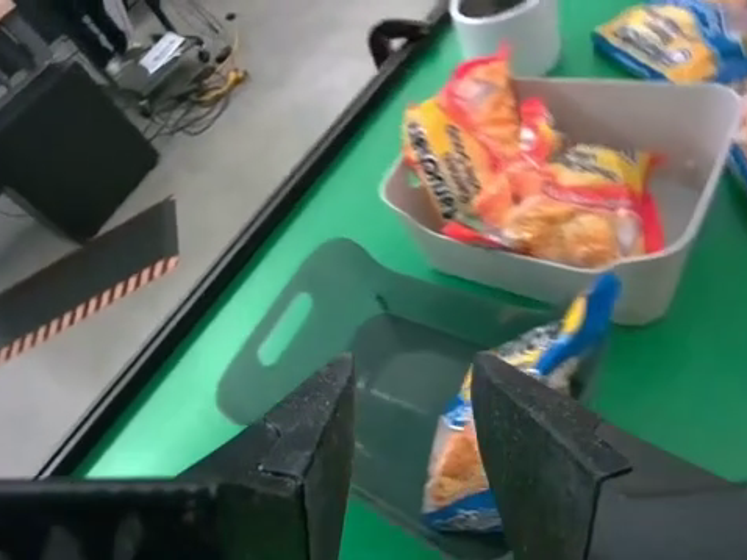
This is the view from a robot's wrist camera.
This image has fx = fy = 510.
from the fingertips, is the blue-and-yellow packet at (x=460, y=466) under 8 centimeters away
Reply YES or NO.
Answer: NO
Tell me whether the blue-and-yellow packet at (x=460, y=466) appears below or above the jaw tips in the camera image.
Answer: below
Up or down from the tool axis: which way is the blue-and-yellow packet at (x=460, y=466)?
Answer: down
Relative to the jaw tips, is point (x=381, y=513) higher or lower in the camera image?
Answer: lower
